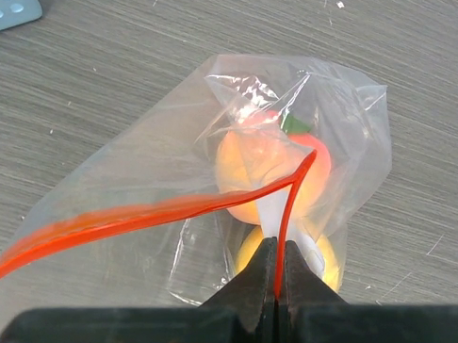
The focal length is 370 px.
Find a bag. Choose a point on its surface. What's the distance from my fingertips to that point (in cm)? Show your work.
Where the fingertips would meet: at (277, 247), depth: about 14.9 cm
Bag: at (268, 121), depth: about 34.9 cm
Ahead = object depth - fingertip depth = 34.9 - 14.9 = 20.0 cm
Right of the fingertips: about -1.2 cm
Down from the fingertips: about -9.5 cm
Distance = sqrt(ahead^2 + right^2 + down^2) = sqrt(20.0^2 + (-1.2)^2 + (-9.5)^2) = 22.2 cm
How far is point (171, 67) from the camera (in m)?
0.324
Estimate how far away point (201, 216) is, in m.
0.316
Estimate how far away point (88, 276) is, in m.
0.286
